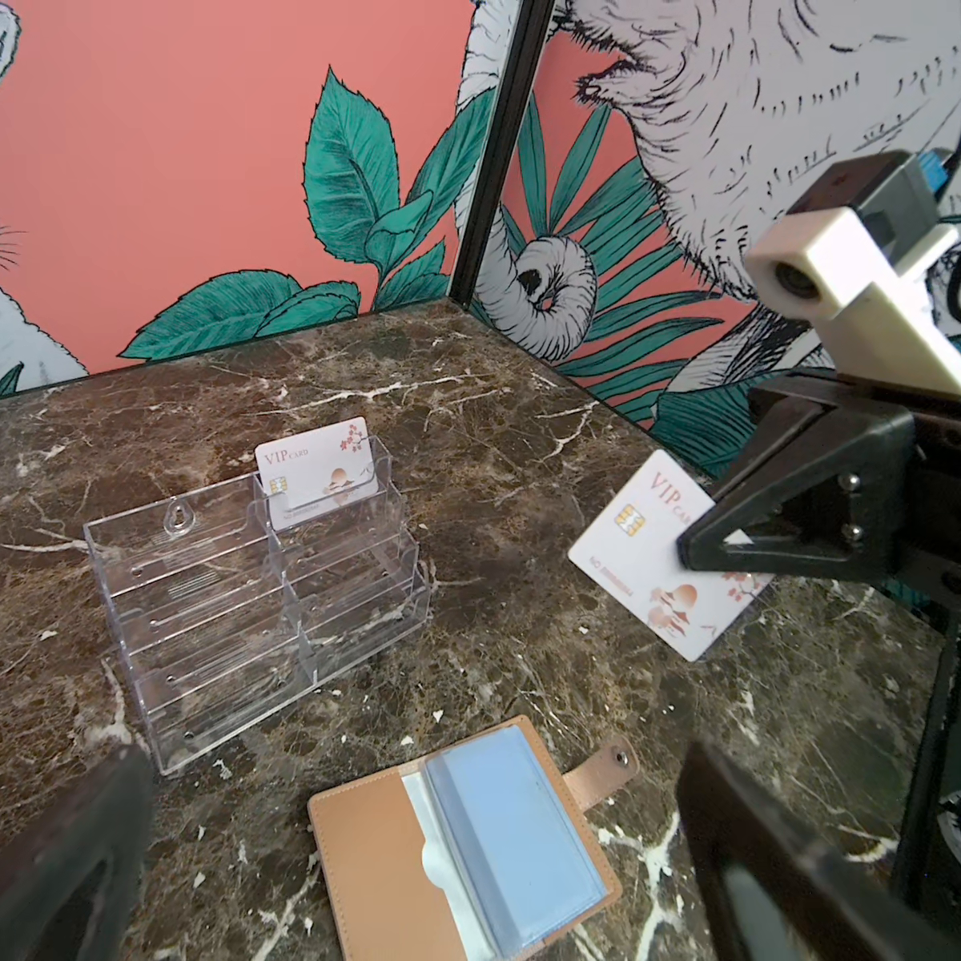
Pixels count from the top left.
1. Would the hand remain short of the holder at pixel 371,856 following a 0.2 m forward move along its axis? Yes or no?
no
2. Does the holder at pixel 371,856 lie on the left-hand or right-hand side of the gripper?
left
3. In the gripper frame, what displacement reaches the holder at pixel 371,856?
0.018 m left, then 0.220 m down, then 0.111 m forward
